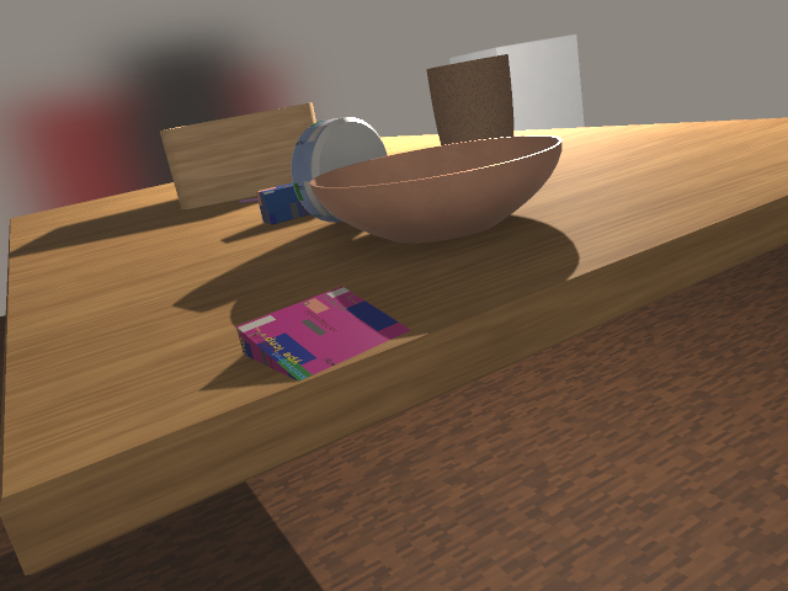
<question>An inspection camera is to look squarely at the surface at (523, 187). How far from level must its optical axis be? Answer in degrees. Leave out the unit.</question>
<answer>39</answer>
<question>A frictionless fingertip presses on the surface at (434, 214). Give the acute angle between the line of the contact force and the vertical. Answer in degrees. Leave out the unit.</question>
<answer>46</answer>
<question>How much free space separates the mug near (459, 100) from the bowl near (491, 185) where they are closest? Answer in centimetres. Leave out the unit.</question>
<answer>14</answer>
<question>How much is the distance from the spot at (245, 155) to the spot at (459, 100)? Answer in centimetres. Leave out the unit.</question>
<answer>30</answer>
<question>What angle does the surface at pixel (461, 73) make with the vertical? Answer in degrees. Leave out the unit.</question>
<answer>0</answer>
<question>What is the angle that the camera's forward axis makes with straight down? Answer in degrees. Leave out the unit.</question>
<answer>73</answer>
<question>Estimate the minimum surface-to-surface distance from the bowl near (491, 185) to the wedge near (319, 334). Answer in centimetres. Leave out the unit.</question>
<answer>9</answer>
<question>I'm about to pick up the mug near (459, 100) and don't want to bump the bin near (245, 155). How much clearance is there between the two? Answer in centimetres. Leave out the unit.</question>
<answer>18</answer>
